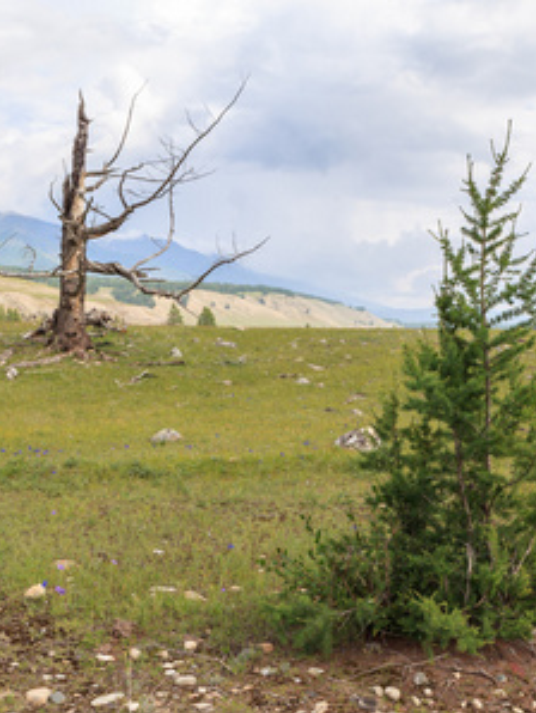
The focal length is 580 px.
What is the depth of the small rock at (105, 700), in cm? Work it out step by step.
Edge pixels: (90, 702), (124, 696)
Actual size ≈ 27.3 cm
Apparent size = √((124 - 90)² + (702 - 696)²) = 35 px
Depth = focal length · actual size / apparent size = 580 · 27.3 / 35 = 452.4 cm
